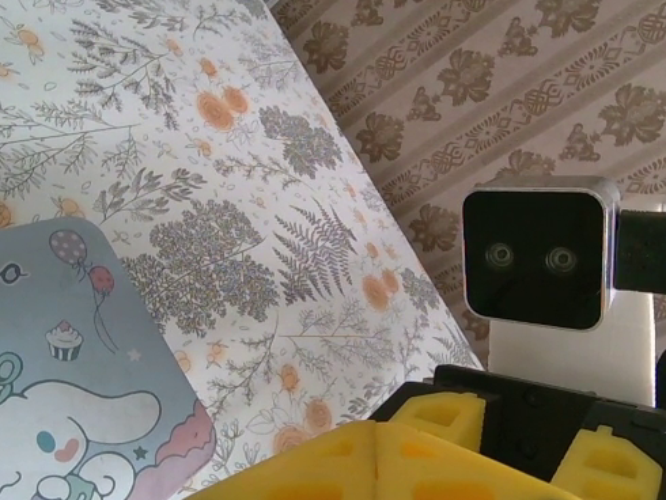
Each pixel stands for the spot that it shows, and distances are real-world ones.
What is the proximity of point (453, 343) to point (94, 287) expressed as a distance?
479 millimetres

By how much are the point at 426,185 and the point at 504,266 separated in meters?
0.55

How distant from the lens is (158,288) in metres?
0.36

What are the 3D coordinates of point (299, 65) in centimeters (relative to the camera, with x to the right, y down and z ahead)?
(-4.1, -23.0, 66.6)

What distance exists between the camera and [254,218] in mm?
466

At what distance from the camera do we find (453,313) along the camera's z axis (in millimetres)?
717

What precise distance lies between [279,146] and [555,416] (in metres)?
0.45

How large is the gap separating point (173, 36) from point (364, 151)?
0.30 meters

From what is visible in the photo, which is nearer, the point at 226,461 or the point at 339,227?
the point at 226,461

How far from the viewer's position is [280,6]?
72.7 centimetres

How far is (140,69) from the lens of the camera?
0.44m

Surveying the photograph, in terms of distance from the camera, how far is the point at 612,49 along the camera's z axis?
55.0 centimetres

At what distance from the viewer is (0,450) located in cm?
18.5

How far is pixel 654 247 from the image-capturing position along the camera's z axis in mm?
134

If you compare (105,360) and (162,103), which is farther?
(162,103)

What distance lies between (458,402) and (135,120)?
35.6cm

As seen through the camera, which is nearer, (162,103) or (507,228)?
(507,228)

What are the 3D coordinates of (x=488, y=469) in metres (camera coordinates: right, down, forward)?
(0.021, 0.030, 0.071)

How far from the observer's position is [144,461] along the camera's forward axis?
0.22 meters

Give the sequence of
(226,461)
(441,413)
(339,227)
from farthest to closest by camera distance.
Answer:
(339,227)
(226,461)
(441,413)

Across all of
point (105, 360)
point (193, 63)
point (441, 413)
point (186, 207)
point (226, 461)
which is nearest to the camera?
point (441, 413)

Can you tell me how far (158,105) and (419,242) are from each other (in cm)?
39.2

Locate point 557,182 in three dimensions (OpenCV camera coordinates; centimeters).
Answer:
(6.4, -1.9, 14.6)
